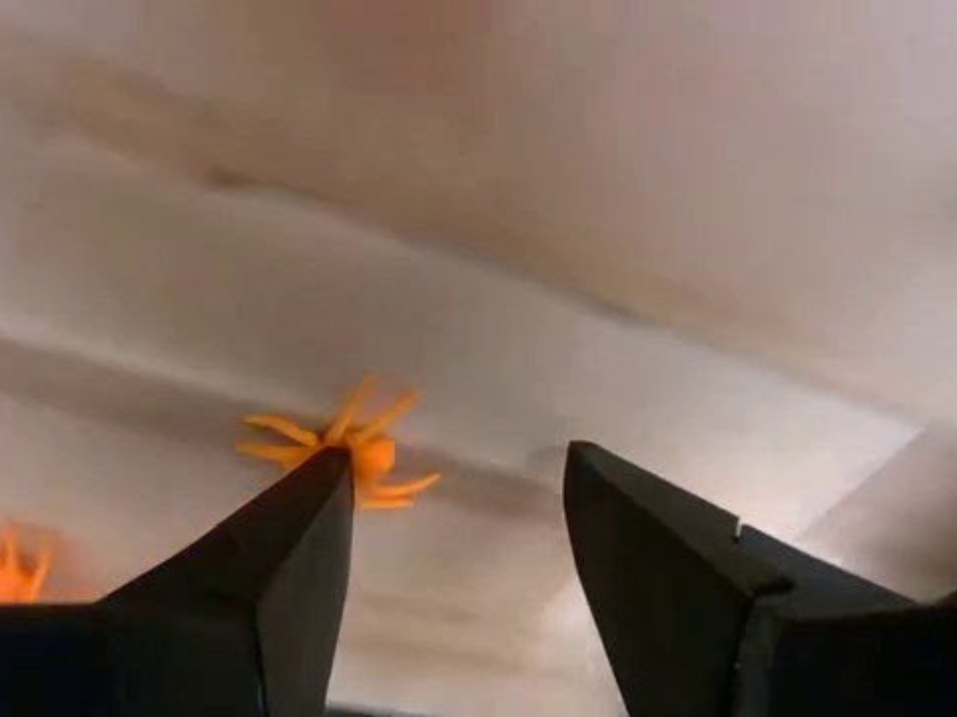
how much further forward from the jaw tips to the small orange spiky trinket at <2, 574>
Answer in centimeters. 0.7 cm along the approach axis.
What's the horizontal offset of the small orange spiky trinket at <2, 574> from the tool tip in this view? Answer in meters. From here, 0.090 m left.
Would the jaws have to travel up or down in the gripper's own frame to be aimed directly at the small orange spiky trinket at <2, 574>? It's down in the gripper's frame.
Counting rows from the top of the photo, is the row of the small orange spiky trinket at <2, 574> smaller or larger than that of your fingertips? The row number is larger for the small orange spiky trinket at <2, 574>.
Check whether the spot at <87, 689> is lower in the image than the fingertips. Yes.
